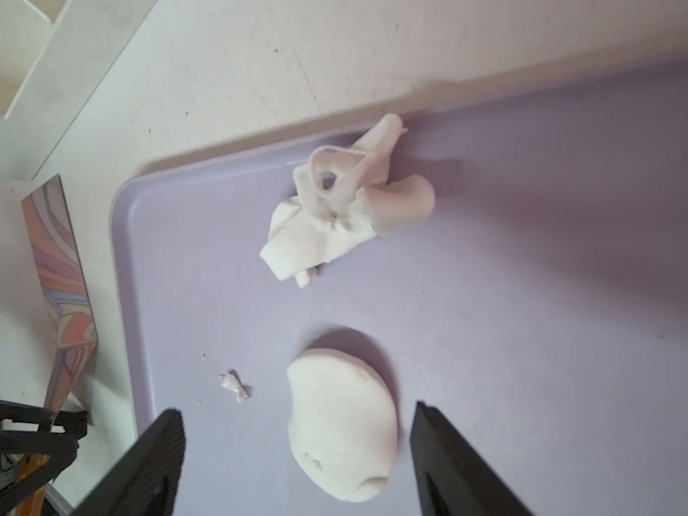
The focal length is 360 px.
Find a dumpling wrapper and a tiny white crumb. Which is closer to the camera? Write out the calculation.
Dumpling wrapper: pixel (344, 424), depth ≈ 17.9 cm
Tiny white crumb: pixel (234, 387), depth ≈ 21.5 cm
Comparison: 17.9 < 21.5
Closer to the camera: dumpling wrapper
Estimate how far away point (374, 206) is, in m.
0.14
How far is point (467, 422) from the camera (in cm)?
15.3
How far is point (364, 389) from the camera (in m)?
0.17
